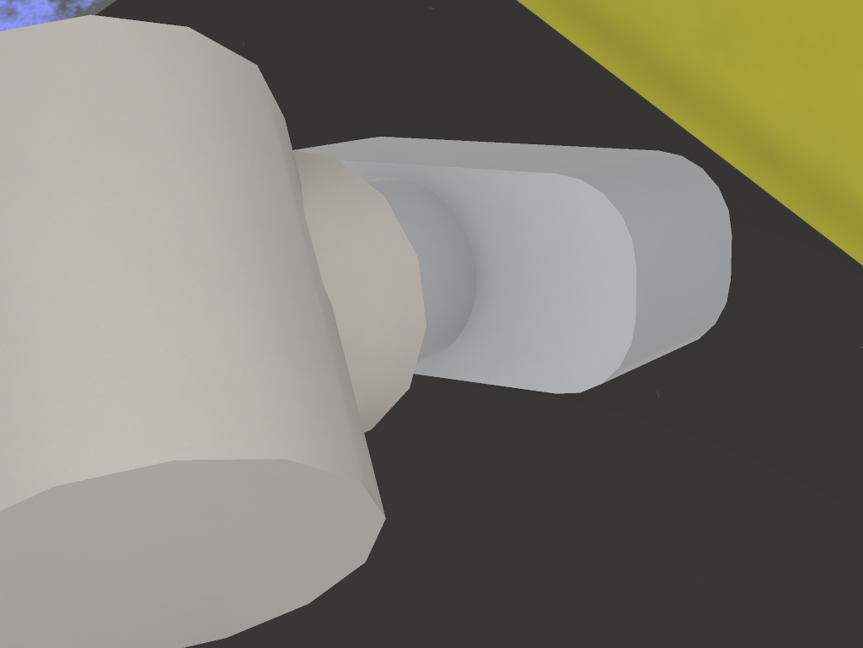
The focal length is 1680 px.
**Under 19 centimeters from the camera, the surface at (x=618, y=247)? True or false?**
False

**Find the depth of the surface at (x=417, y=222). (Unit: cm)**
~44.0 centimeters

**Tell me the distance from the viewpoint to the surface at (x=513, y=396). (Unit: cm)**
~99.0 centimeters

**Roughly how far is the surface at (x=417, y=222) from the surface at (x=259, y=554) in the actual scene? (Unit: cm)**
~11.8 centimeters

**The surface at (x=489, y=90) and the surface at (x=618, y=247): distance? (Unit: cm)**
~68.1 centimeters

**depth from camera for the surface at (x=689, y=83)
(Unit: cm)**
~111.1 centimeters

